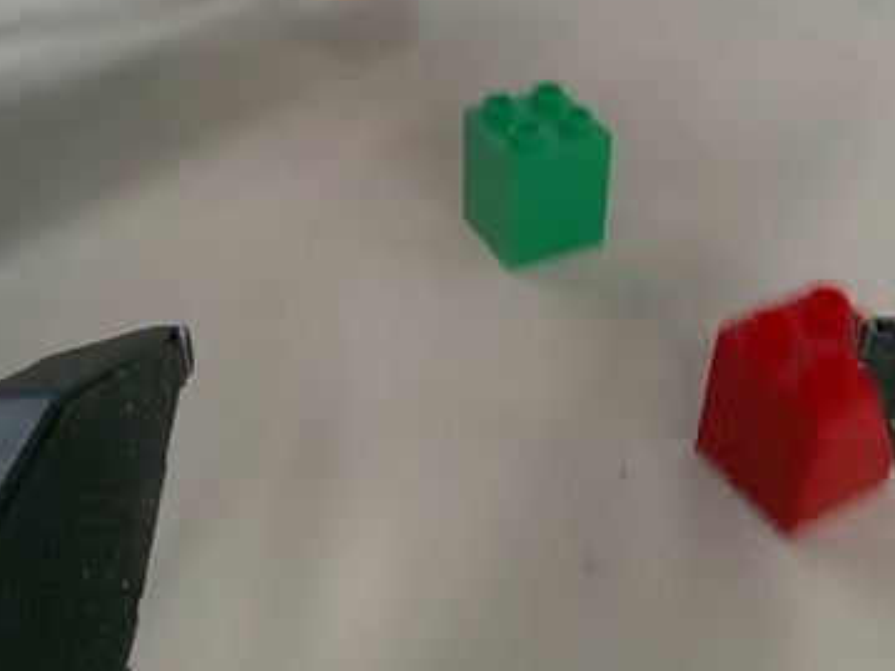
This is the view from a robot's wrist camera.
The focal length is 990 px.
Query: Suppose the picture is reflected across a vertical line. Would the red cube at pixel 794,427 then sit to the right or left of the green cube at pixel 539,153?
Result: Left
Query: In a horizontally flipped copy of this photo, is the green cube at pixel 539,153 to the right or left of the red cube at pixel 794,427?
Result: Right
